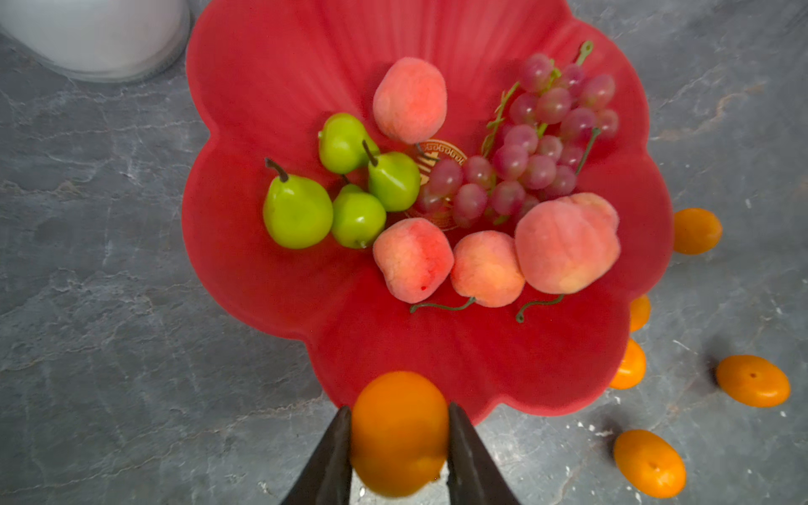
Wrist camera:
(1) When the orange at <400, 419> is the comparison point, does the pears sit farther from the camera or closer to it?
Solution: farther
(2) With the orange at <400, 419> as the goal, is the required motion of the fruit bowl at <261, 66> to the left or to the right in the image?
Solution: right
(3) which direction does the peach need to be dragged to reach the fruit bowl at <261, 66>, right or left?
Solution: left
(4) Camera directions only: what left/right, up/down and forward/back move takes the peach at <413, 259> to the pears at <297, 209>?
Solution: left: 2.0 inches, up: 0.8 inches and back: 0.5 inches
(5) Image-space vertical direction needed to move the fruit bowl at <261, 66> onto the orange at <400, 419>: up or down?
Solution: down
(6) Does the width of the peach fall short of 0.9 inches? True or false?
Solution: false
